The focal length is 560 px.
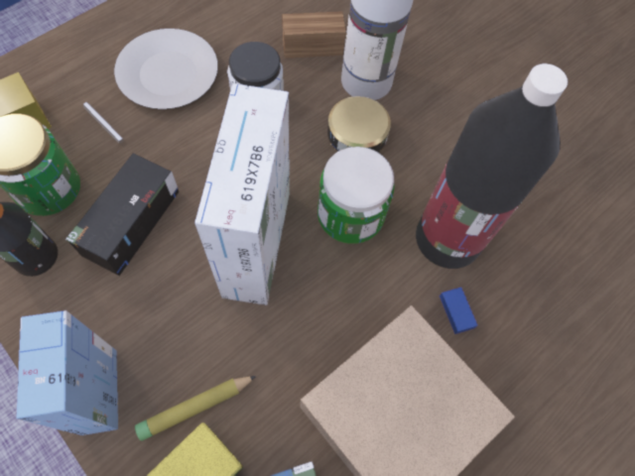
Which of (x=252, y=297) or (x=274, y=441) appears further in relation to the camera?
(x=252, y=297)

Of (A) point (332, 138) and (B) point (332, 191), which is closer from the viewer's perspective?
(B) point (332, 191)

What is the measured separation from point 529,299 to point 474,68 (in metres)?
0.367

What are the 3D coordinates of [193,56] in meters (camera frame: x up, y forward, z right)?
(0.269, 0.829, -0.183)

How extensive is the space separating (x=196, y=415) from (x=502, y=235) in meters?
0.443

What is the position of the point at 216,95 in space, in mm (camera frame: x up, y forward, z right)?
(206, 810, -145)

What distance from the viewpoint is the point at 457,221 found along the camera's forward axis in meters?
0.607

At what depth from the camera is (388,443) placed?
569 mm

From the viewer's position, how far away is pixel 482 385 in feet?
1.961

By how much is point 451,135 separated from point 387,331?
0.330 m

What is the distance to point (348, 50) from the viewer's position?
755mm

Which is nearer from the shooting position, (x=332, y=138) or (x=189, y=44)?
(x=332, y=138)

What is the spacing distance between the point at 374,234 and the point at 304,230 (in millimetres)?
91

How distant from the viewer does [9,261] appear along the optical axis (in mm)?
642

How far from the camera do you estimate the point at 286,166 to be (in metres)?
0.649

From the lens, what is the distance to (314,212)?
0.740 metres

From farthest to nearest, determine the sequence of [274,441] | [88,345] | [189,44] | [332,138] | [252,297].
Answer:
[189,44], [332,138], [252,297], [274,441], [88,345]

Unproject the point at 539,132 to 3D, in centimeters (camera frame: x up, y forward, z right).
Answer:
(9.0, 47.8, 18.9)

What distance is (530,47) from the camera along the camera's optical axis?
0.874m

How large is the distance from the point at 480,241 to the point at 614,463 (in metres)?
0.289

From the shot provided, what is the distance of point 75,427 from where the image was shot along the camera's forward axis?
0.563 meters

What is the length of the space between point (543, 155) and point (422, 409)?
0.282m

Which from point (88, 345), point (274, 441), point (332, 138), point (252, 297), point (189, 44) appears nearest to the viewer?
point (88, 345)
